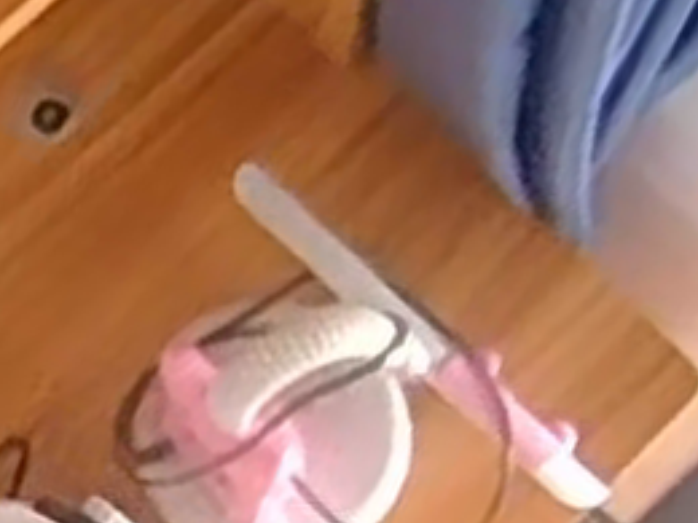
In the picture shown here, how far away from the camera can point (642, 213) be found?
1.457 metres

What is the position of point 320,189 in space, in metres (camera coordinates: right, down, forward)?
(-0.019, -0.047, 1.334)

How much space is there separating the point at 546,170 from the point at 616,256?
0.345m

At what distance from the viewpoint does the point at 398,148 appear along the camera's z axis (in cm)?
134.3

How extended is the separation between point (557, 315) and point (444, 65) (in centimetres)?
23.4

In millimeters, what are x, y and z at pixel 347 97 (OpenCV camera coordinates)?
(-1, -107, 1345)

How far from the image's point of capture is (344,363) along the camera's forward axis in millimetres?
1098

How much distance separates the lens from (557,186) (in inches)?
46.64

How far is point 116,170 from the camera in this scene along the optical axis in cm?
131.6

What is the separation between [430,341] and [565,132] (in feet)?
0.447

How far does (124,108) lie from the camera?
4.392ft

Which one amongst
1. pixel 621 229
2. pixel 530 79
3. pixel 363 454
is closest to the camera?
pixel 530 79

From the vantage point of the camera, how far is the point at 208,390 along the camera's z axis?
3.655ft

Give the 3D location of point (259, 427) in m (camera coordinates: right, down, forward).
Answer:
(-0.048, 0.089, 1.089)

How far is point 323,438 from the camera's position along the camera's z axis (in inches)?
49.02

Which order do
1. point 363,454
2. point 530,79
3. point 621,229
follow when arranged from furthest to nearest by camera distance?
1. point 621,229
2. point 363,454
3. point 530,79

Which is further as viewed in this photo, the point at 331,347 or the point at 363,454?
the point at 363,454

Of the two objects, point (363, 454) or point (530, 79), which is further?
point (363, 454)

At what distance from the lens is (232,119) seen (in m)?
1.330

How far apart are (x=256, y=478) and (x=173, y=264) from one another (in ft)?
0.727

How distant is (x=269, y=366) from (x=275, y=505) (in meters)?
0.136

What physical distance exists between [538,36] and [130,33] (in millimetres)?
399
